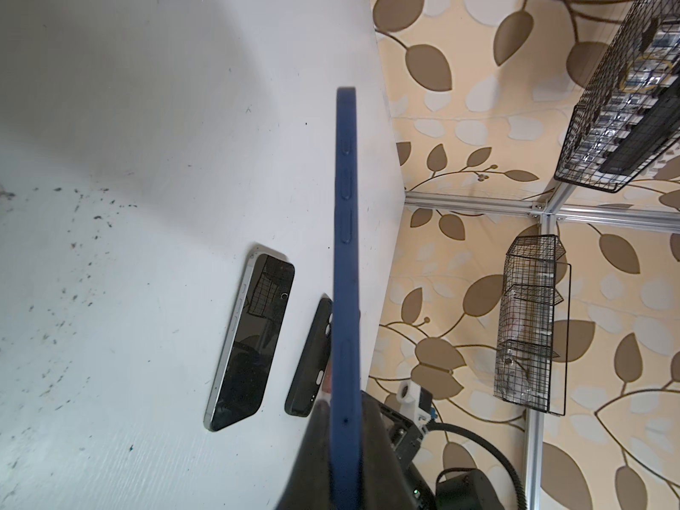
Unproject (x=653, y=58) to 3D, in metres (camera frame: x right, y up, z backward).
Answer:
(0.323, 0.189, -0.284)

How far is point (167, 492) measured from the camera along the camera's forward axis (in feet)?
0.69

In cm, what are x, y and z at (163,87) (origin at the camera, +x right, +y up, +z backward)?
(-10.3, 9.2, -17.0)

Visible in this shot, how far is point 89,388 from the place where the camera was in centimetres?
15.6

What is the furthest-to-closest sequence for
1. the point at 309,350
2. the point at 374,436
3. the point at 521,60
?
the point at 521,60 > the point at 309,350 > the point at 374,436

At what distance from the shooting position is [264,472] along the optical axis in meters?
0.34

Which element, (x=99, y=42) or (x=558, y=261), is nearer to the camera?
(x=99, y=42)

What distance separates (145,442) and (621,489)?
0.91 m

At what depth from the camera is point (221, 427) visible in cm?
24.6

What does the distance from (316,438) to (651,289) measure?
1.00 meters

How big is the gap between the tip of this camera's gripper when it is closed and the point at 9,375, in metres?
0.15

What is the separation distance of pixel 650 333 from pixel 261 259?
3.048 ft

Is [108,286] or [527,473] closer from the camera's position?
[108,286]

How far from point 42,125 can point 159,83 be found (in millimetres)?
63

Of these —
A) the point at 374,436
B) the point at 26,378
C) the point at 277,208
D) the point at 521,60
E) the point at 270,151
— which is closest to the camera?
the point at 374,436

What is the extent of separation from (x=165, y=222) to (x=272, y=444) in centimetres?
28.4

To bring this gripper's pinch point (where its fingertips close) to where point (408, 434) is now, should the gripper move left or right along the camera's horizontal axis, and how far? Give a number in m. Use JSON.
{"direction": "right", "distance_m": 0.085}

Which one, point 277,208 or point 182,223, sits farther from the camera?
point 277,208

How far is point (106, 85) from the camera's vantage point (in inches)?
5.67

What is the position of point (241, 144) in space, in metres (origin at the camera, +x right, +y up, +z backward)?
(-0.079, 0.083, -0.231)

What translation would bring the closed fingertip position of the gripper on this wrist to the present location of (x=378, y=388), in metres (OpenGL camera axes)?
(0.111, -0.308, -0.720)

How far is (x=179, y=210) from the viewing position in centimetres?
19.0

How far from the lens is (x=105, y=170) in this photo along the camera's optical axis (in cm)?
14.9

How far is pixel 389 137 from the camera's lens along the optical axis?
2.088ft

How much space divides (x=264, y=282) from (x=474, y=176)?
0.72 m

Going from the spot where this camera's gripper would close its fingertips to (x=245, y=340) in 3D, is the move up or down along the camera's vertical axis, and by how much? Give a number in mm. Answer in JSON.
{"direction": "down", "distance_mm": 21}

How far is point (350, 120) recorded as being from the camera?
3.97 inches
